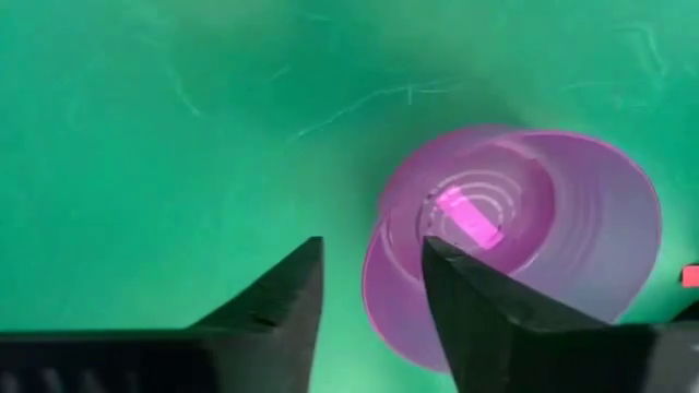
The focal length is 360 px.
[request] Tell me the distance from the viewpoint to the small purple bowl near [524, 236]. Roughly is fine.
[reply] 18cm.
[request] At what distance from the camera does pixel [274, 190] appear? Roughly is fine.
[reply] 18cm.
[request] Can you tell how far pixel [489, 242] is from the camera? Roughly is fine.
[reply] 18cm.
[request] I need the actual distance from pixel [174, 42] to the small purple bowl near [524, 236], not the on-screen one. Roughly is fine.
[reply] 19cm.
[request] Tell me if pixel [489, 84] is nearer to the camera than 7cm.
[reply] No.
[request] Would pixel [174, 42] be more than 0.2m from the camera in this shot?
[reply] No.
